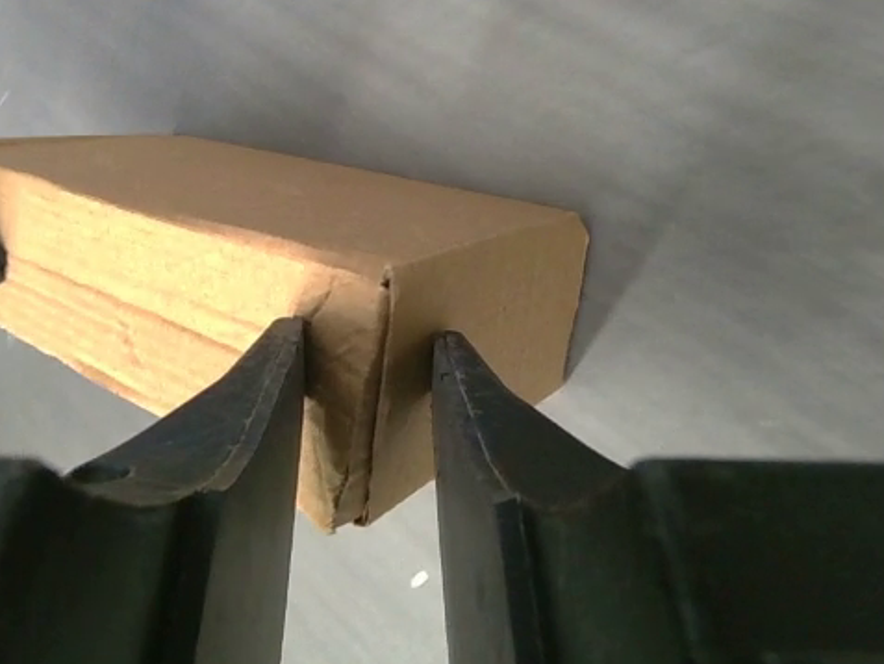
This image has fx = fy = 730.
The off-center distance of the cardboard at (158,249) from the gripper centerline is 5 centimetres left.
Ignoring sideways offset, the cardboard is ahead of the fingertips along the gripper's axis by 3 centimetres.
